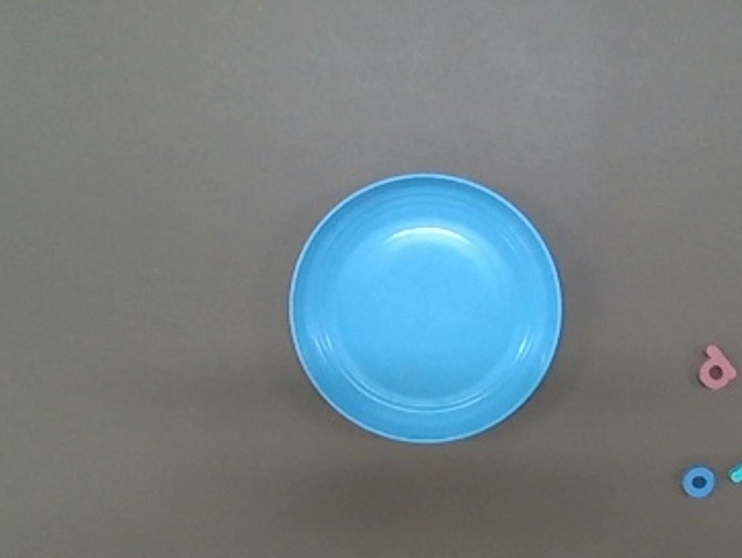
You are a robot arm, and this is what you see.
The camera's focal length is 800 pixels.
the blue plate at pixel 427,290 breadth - 197 mm.
